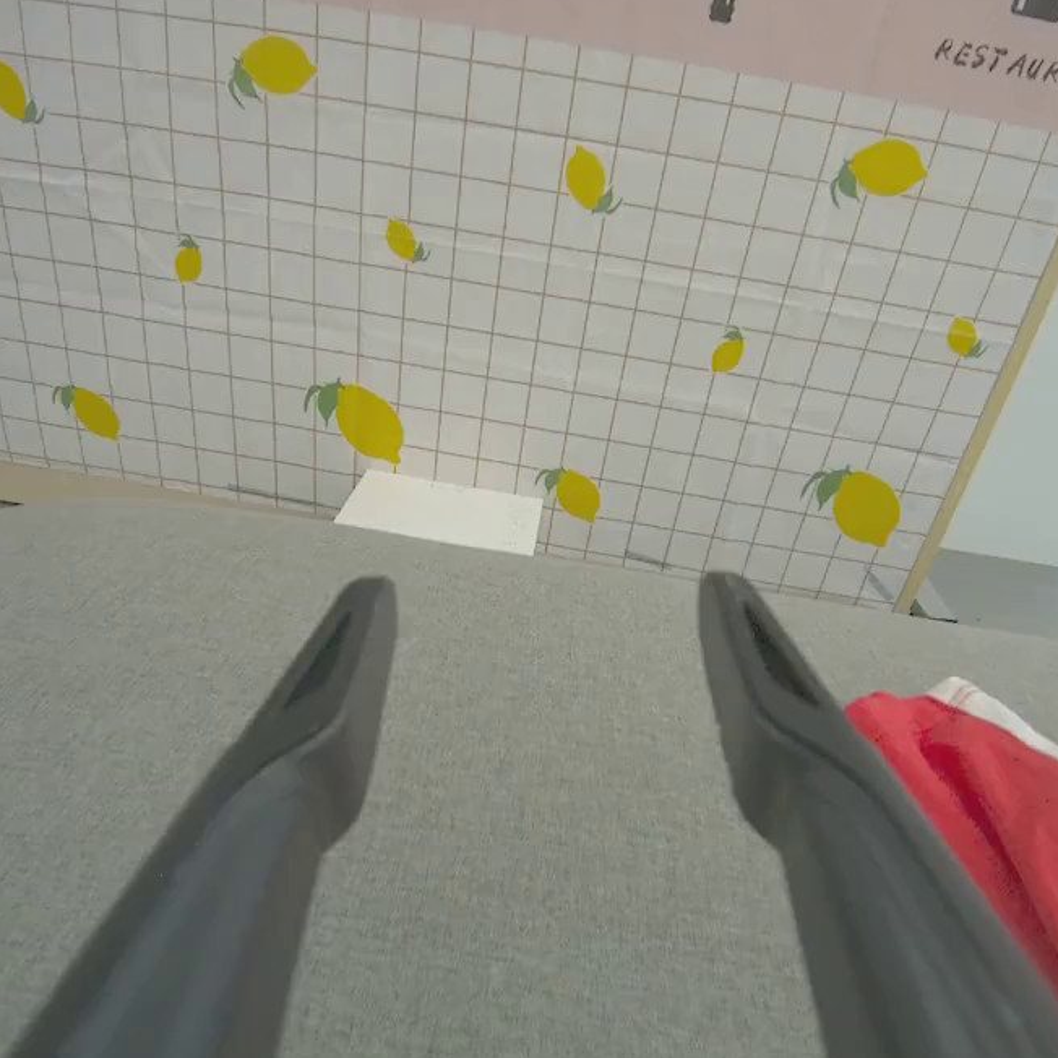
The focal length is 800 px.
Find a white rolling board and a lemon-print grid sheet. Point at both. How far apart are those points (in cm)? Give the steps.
White rolling board: at (406, 505), depth ~ 92.1 cm
Lemon-print grid sheet: at (521, 307), depth ~ 84.9 cm
Difference across the image ~ 24.7 cm
Depth difference = 92.1 - 84.9 = 7.2 cm
Straight-line distance = sqrt(difference across the image**2 + depth difference**2) = sqrt(24.7**2 + 7.2**2) = 25.7 cm
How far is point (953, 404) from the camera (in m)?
0.85
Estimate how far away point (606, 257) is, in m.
0.81
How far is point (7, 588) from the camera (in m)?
0.38
